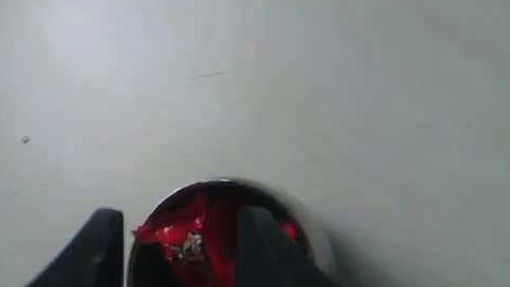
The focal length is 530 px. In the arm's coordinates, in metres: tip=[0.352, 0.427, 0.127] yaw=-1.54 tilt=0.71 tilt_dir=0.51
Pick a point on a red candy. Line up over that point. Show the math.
Red candy: pixel (191, 247)
Going straight down, the gripper lands at: (285, 247)
Offset right in the image ≈ -0.020 m
Offset up in the image ≈ -0.001 m
Image right, in the arm's axes = (cos(yaw), sin(yaw)) = (cos(-1.54), sin(-1.54)) = (0.031, -1.000)
Image up, in the arm's axes = (-sin(yaw), cos(yaw)) = (1.000, 0.031)
Move = offset right × image right + offset up × image up = -0.020 × (0.031, -1.000) + (-0.001) × (1.000, 0.031) = (-0.002, 0.020) m
New position = tip + move = (0.352, 0.427) + (-0.002, 0.020) = (0.350, 0.447) m
Length of the move = √((-0.002)² + 0.020²) = 0.02010 m
Lined up already (within 0.02 m)? 0.02010 ≥ 0.02, so no
